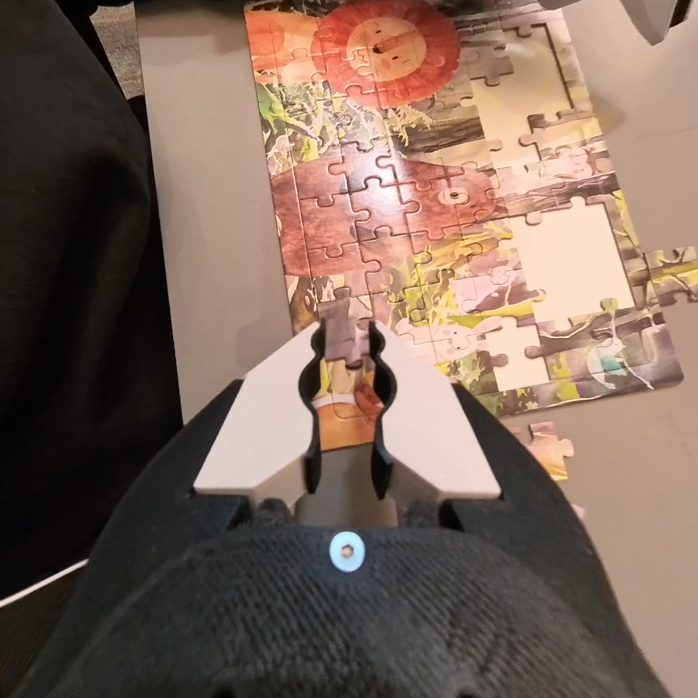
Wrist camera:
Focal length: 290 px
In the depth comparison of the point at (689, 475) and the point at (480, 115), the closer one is the point at (689, 475).
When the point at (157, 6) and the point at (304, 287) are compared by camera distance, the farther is the point at (157, 6).
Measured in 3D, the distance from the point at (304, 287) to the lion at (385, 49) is 17.7 cm.
